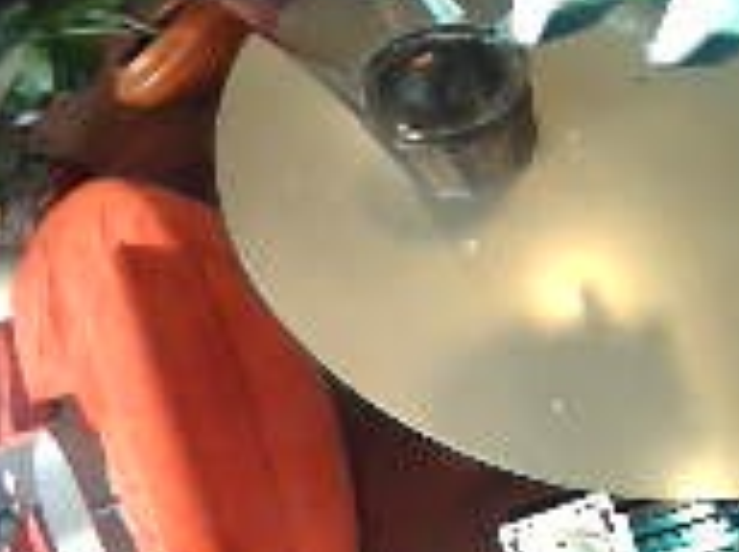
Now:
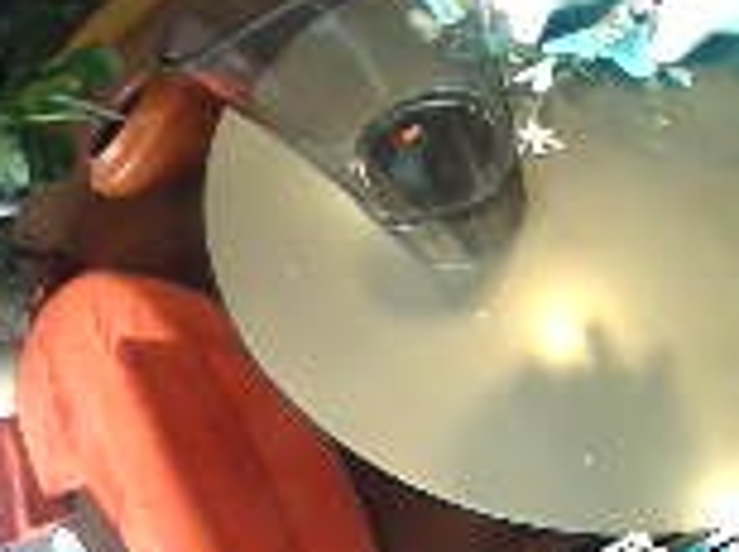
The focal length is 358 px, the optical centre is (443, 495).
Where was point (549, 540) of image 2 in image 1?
[518, 490]
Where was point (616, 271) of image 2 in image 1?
[621, 227]
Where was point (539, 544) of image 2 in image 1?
[509, 495]
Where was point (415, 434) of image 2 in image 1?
[392, 360]
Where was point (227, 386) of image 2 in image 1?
[221, 300]
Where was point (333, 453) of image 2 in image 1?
[317, 378]
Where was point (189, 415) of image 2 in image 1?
[178, 325]
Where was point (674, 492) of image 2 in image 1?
[648, 459]
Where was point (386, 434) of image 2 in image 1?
[363, 356]
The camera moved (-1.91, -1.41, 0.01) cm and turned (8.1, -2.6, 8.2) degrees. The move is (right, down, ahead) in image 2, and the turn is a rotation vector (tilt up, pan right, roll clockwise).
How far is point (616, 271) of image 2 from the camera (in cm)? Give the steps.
Match in image 1: (621, 227)
Lens distortion: too large to triangulate
Estimated depth ≈ 24.2 cm
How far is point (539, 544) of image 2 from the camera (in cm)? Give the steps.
Match in image 1: (509, 495)
Lens distortion: small
With the camera's turn undone = (509, 495) rotated by (-8.1, 2.6, -8.2) degrees = (530, 535)
Parallax in x = 530 − 539 = -9 px, too small to triangulate
Estimated depth ≈ 102.3 cm
